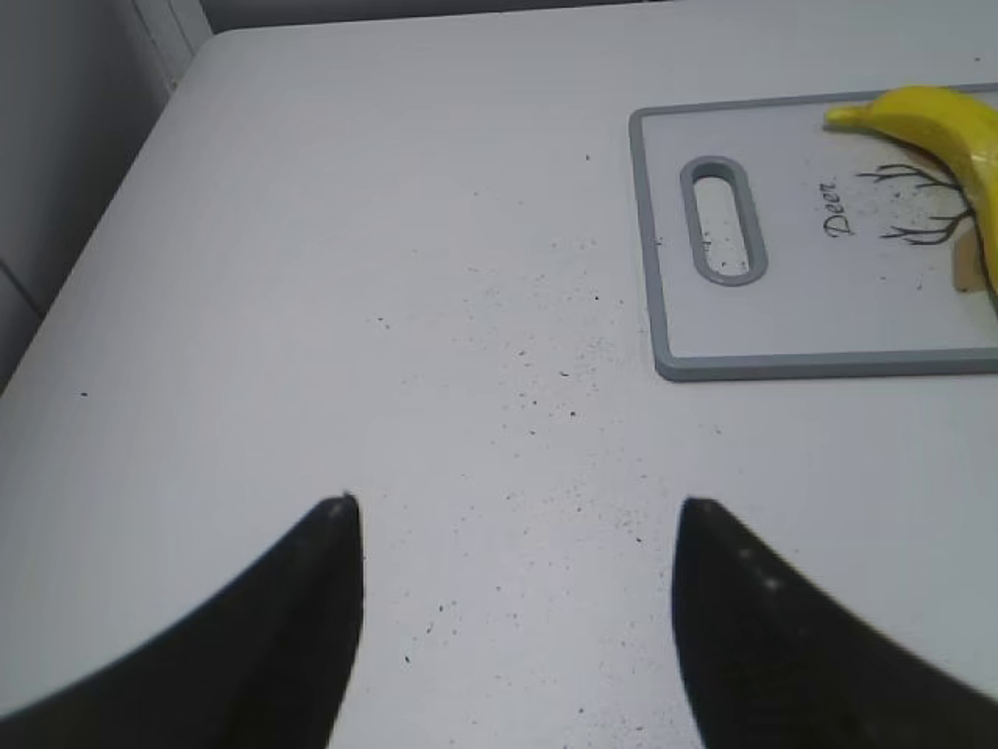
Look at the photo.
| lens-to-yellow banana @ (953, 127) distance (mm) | 444 |
